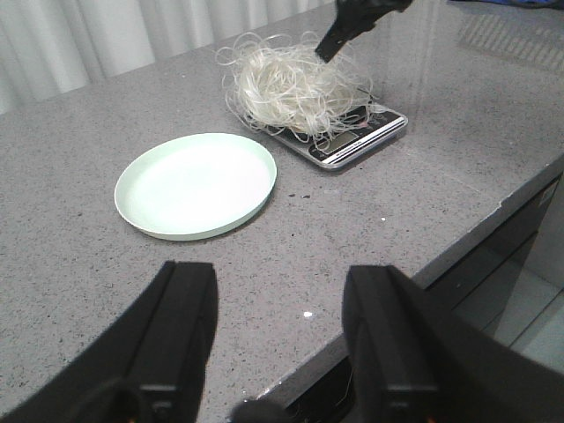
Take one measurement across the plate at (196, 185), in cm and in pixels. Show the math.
Real span ≈ 17.7 cm
Opposite edges: (117, 207), (275, 167)
Apparent span = √((275 - 117)² + (207 - 167)²) = 163 px
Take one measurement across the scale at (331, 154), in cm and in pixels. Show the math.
Real span ≈ 14.6 cm
Opposite edges: (298, 153), (406, 124)
Apparent span = √((406 - 298)² + (153 - 124)²) = 112 px
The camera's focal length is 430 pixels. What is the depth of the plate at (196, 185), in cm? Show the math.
Depth = focal length × real span / apparent span = 430 × 17.7 / 163 = 46.7 cm
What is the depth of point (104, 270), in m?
0.42
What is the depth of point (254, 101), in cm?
51.2
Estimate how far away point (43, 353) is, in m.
0.36
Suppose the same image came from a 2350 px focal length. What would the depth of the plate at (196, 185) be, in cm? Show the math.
Depth = focal length × real span / apparent span = 2350 × 17.7 / 163 = 255.2 cm
